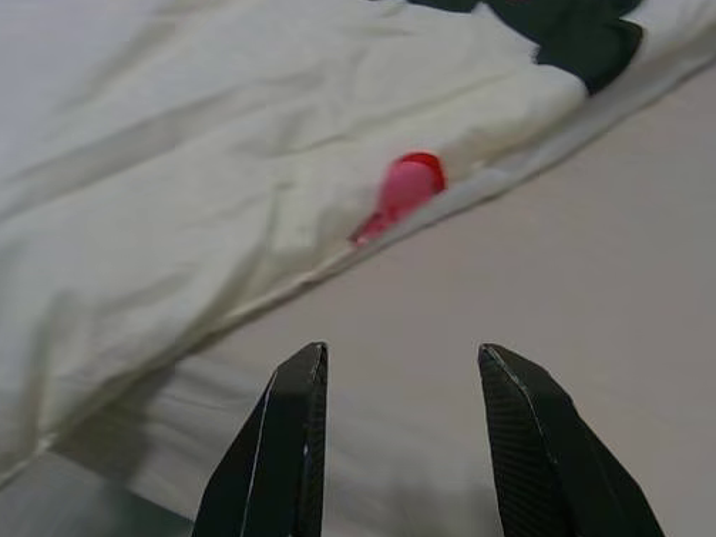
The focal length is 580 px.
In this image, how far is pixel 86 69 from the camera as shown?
0.34 metres

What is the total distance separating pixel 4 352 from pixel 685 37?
17.75 inches

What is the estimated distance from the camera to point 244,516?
7.0cm

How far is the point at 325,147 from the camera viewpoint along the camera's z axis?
1.077 feet

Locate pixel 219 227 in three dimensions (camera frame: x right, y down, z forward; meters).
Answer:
(-0.069, -0.020, 0.298)

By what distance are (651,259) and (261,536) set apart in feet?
1.05

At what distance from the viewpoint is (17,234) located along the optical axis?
11.37 inches

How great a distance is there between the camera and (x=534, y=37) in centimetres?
38.5

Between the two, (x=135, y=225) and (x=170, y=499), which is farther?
(x=170, y=499)

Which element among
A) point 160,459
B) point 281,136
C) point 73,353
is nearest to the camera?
point 73,353

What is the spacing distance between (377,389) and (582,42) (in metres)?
0.26

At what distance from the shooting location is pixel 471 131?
1.122ft

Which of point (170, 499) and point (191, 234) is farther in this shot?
point (170, 499)

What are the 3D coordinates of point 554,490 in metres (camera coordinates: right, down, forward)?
(0.025, 0.029, 0.075)

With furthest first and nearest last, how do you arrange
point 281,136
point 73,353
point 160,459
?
1. point 160,459
2. point 281,136
3. point 73,353

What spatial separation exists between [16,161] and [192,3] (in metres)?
0.15

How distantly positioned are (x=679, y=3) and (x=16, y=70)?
42.4 centimetres

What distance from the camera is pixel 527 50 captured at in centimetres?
37.8

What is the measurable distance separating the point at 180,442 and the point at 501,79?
29.3cm

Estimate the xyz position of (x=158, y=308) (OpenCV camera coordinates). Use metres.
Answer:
(-0.094, 0.019, 0.277)

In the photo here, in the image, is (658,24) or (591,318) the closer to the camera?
(591,318)

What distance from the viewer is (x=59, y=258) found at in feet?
0.94

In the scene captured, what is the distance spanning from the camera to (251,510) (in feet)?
0.23
